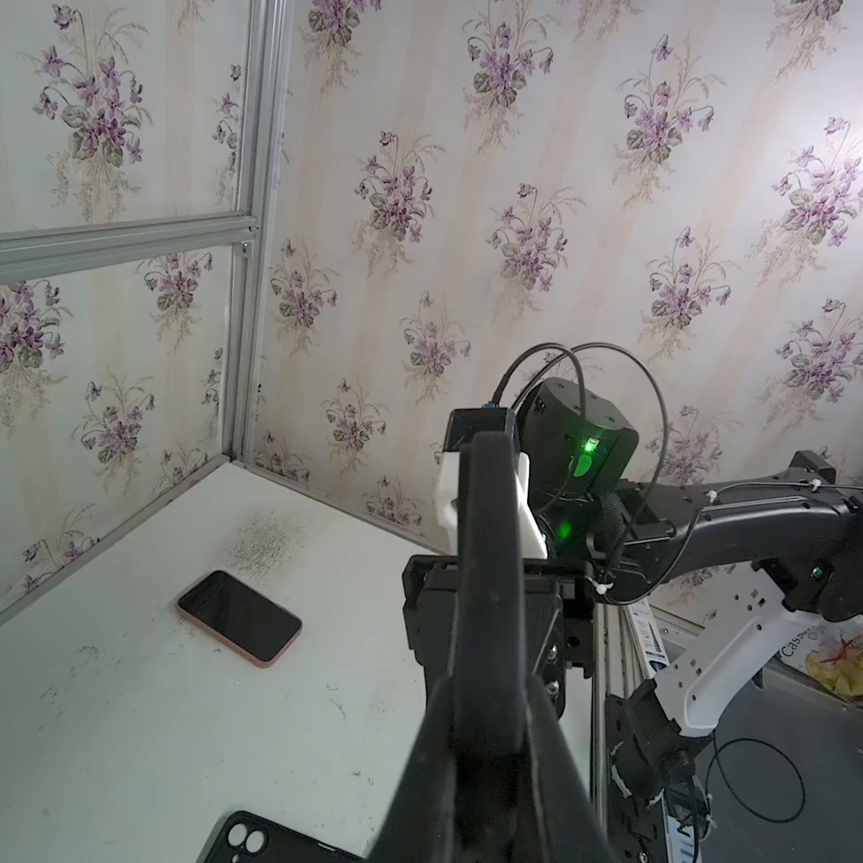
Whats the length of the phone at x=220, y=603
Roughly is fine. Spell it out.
fifteen centimetres
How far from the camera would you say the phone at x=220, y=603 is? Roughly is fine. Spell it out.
sixty-four centimetres
